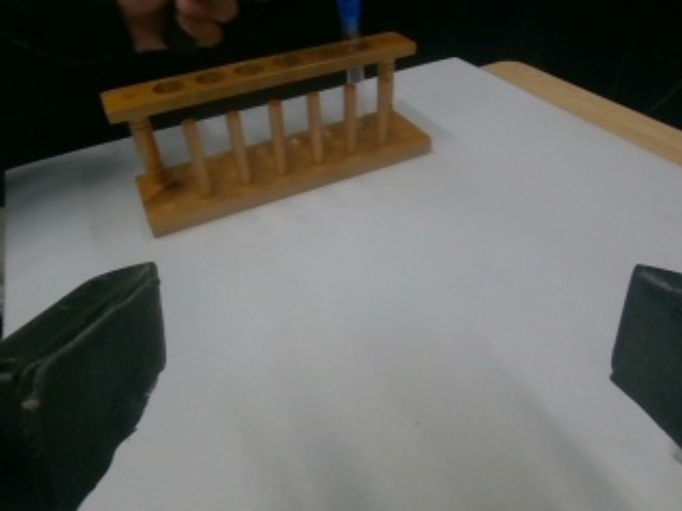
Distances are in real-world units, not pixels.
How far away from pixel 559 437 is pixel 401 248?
0.149 metres

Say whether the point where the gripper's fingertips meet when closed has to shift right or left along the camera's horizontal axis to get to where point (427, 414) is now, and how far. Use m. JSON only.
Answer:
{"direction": "right", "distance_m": 0.034}

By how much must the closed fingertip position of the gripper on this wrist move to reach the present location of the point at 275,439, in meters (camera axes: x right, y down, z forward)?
(-0.040, 0.081, 0.108)

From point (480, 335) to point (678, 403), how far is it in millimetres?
191

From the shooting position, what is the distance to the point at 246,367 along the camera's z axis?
25.1 cm

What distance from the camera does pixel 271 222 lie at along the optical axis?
343 millimetres

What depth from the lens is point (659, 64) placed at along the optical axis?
4.141 ft

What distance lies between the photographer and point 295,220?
34.5cm

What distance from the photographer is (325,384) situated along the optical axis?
24.1cm

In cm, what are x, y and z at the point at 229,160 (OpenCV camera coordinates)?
(-9.2, -7.8, 38.1)

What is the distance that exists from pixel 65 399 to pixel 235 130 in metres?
0.290

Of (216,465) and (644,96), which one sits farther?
(644,96)

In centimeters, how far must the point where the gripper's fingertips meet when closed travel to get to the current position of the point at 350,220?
23.3

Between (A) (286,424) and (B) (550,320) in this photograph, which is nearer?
(A) (286,424)

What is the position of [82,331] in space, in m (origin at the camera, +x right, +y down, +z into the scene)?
(-0.036, 0.011, 0.065)

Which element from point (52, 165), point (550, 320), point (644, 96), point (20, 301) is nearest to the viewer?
point (550, 320)

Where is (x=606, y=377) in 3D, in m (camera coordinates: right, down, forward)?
(0.137, 0.063, 0.238)

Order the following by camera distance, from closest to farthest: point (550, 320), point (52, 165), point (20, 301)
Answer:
point (550, 320) → point (20, 301) → point (52, 165)

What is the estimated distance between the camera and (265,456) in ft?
0.703

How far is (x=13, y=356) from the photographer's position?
0.058 meters

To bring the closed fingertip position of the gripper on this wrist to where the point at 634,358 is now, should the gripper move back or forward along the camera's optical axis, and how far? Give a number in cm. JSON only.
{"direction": "back", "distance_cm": 3.1}

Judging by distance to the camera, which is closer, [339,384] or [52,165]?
[339,384]

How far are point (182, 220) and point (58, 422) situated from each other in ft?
0.953

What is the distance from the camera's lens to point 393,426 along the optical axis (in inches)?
8.77

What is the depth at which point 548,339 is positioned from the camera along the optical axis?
0.257 m

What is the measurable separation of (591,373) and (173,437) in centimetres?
21.3

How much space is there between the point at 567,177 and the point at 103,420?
384mm
